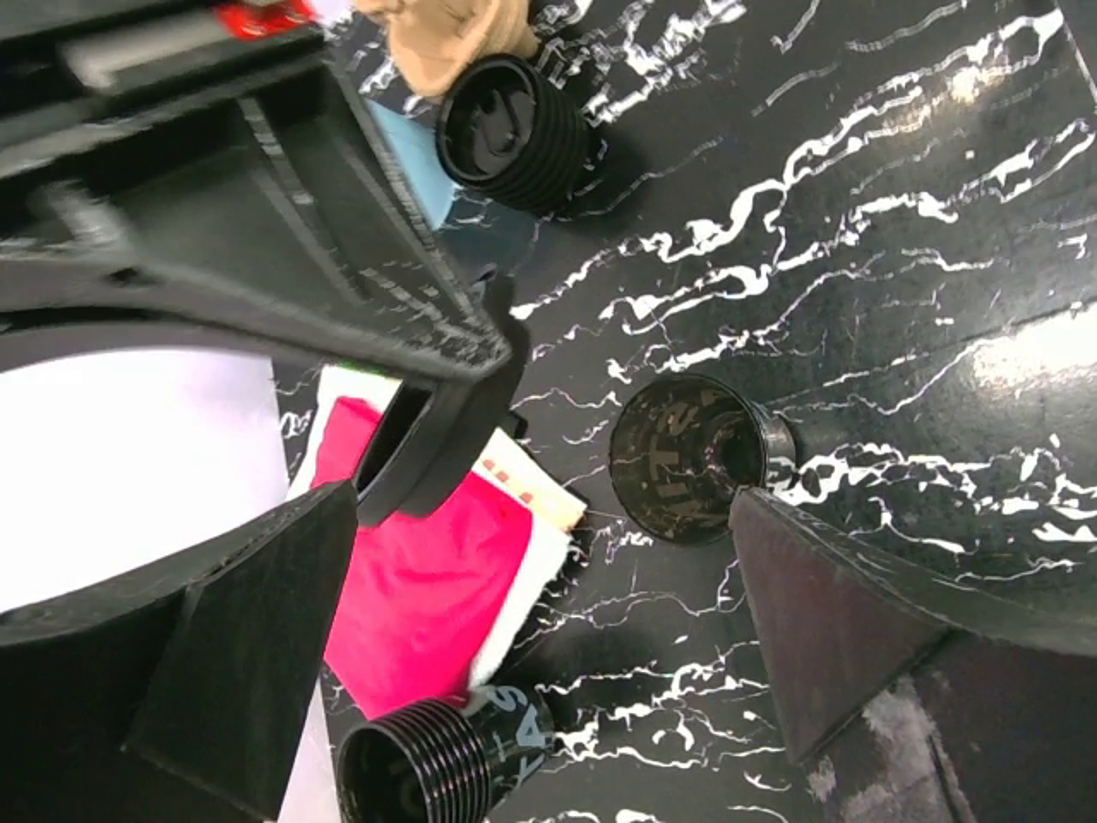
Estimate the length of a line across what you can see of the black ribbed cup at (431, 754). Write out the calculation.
Physical span ≈ 13.9 cm
Edge pixels: (340, 754), (547, 754)
Apparent span = 547 - 340 = 207 px
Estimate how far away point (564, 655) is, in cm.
49.0
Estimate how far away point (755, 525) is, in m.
0.14
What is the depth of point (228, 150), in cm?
14.6
